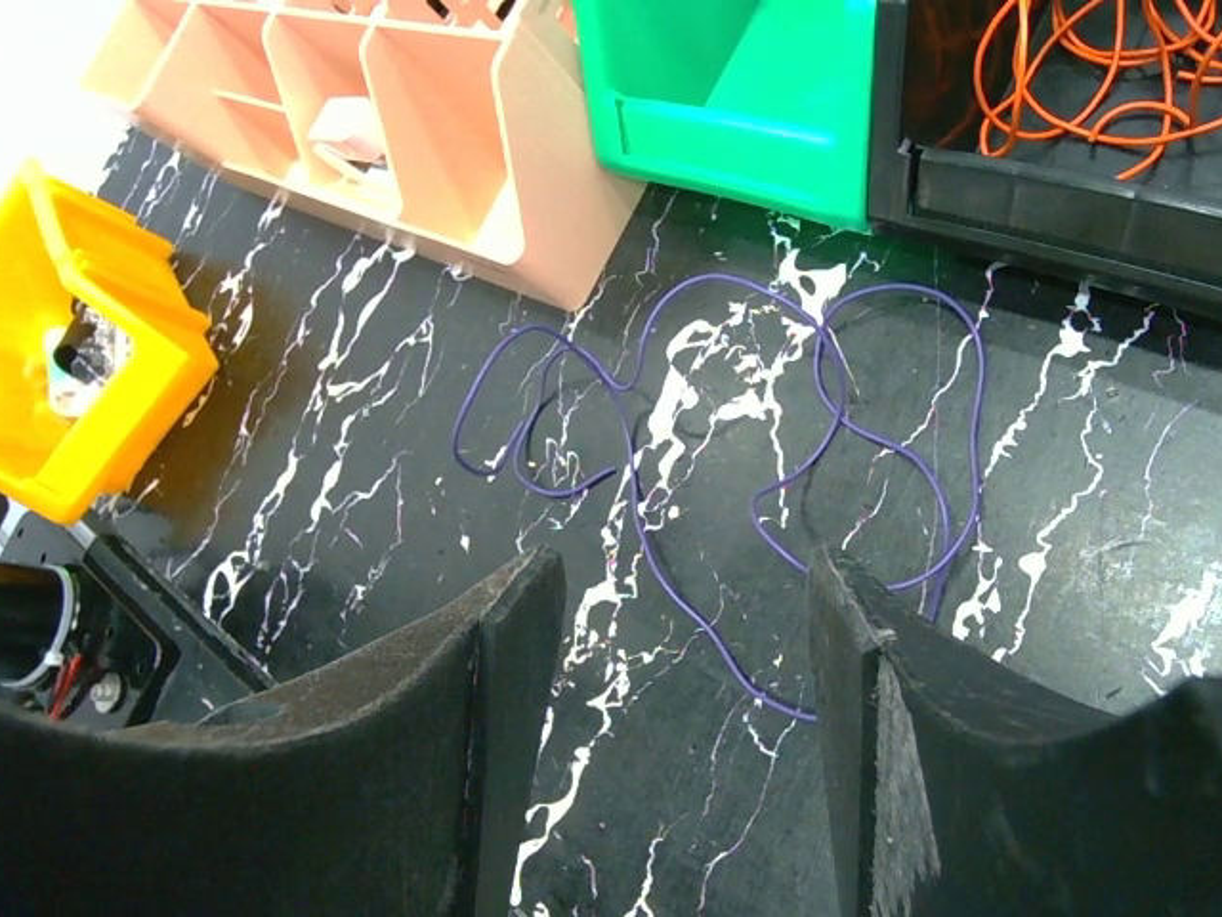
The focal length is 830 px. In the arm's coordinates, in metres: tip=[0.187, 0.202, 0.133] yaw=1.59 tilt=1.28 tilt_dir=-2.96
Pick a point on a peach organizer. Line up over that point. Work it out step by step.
Peach organizer: at (247, 77)
Going straight down, the gripper lands at: (883, 650)
Gap right in the picture ~ -0.294 m
Gap up in the picture ~ 0.309 m
Picture right, in the arm's axes = (cos(yaw), sin(yaw)) = (cos(1.59), sin(1.59)) = (-0.019, 1.000)
Picture up, in the arm's axes = (-sin(yaw), cos(yaw)) = (-1.000, -0.019)
Move = gap right * picture right + gap up * picture up = -0.294 * (-0.019, 1.000) + 0.309 * (-1.000, -0.019) = (-0.303, -0.300) m
Target = tip + move = (0.187, 0.202) + (-0.303, -0.300) = (-0.116, -0.098) m
Length of the move = sqrt((-0.303)**2 + (-0.300)**2) = 0.426 m
Lined up already (within 0.02 m)? 0.426 >= 0.02, so no
